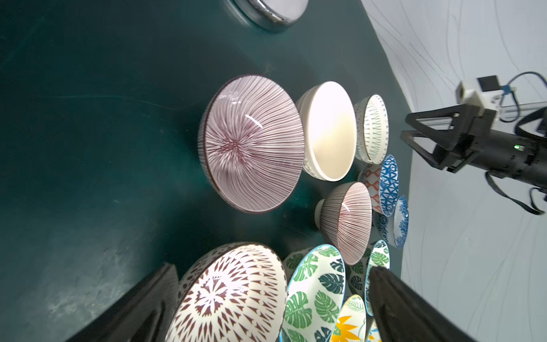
Measured from the camera, the closer of pixel (404, 78) and pixel (312, 323) is pixel (312, 323).
Pixel (63, 161) and pixel (415, 132) are 42.3 cm apart.
Between pixel (190, 247) and pixel (312, 323), the distance is 19.4 cm.
In this photo, of pixel (415, 132) and pixel (184, 74), the more distant one is pixel (415, 132).
